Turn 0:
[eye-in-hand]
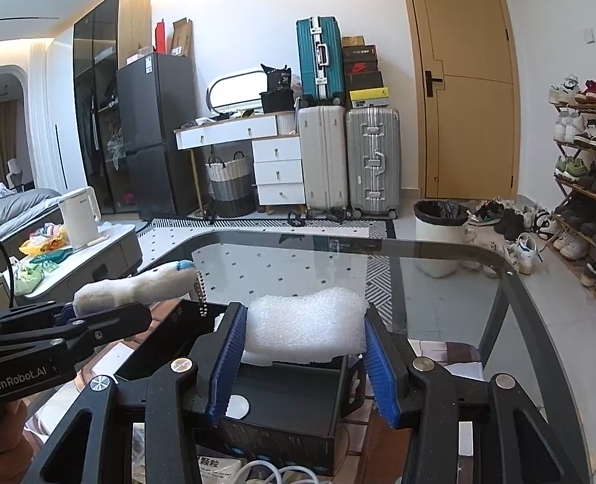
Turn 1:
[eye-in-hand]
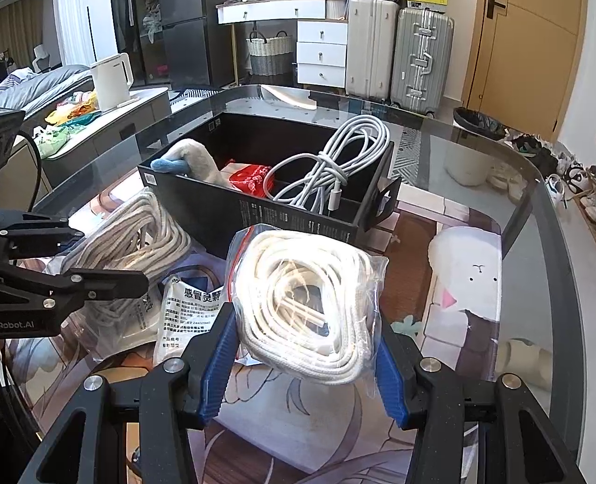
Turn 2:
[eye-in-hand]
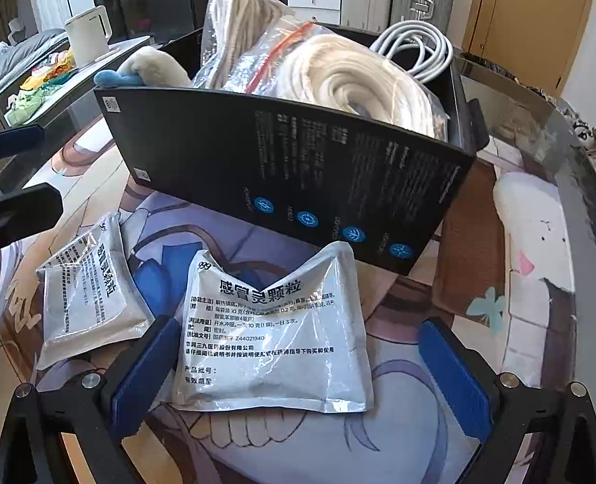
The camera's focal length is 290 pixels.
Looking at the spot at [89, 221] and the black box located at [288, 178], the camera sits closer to the black box located at [288, 178].
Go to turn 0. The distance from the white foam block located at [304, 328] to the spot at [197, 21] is 2.90 m.
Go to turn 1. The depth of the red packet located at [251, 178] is 0.26 m.
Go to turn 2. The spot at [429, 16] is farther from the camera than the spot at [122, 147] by 0.98 m.
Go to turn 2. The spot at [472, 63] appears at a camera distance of 0.35 m.
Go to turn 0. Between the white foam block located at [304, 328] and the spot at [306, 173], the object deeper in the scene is the spot at [306, 173].
